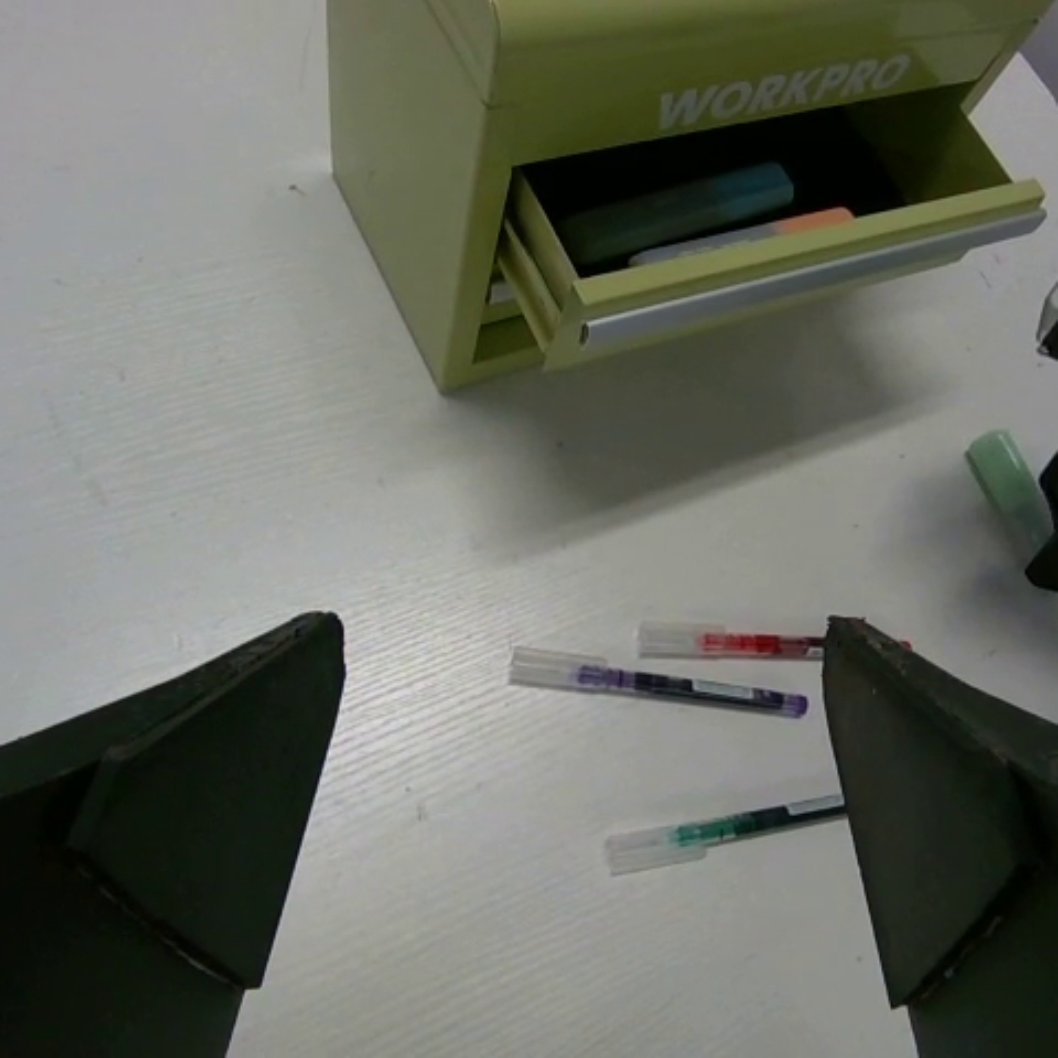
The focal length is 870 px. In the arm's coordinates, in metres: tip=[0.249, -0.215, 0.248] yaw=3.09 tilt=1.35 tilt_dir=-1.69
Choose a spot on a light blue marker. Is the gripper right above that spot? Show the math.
Light blue marker: at (682, 217)
Spot straight below the gripper: (435, 823)
Offset right in the picture ≈ 0.076 m
Offset up in the picture ≈ 0.247 m
Picture right, in the arm's axes = (cos(yaw), sin(yaw)) = (cos(3.09), sin(3.09)) = (-0.999, 0.052)
Picture up, in the arm's axes = (-sin(yaw), cos(yaw)) = (-0.052, -0.999)
Move = offset right × picture right + offset up × picture up = 0.076 × (-0.999, 0.052) + 0.247 × (-0.052, -0.999) = (-0.089, -0.243) m
New position = tip + move = (0.249, -0.215) + (-0.089, -0.243) = (0.160, -0.458) m
Length of the move = √((-0.089)² + (-0.243)²) = 0.259 m
Lined up (within 0.02 m)? 0.259 ≥ 0.02, so no
